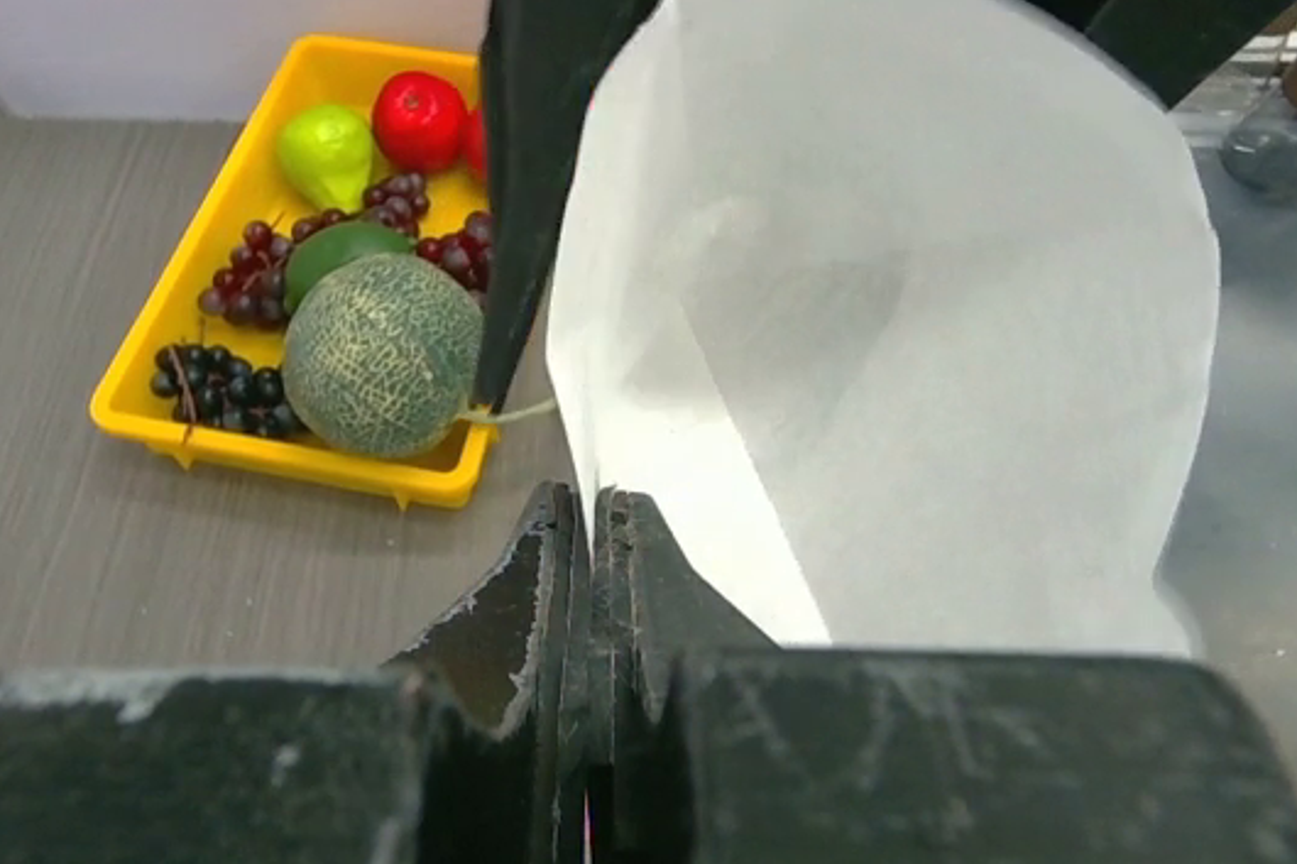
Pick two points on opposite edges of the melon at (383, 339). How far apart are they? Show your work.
Physical size ≈ 11.3 cm
Endpoints: (359, 450), (402, 254)
Apparent size = √((402 − 359)² + (450 − 254)²) = 201 px
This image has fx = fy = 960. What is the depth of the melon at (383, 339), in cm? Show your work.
Distance from the camera = focal length × physical size ÷ apparent size = 960 × 11.3 ÷ 201 = 54.0 cm
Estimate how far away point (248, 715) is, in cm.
3.3
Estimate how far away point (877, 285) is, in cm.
16.1
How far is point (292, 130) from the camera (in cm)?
71.4
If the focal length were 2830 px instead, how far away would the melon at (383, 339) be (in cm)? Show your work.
Distance from the camera = focal length × physical size ÷ apparent size = 2830 × 11.3 ÷ 201 = 159.1 cm
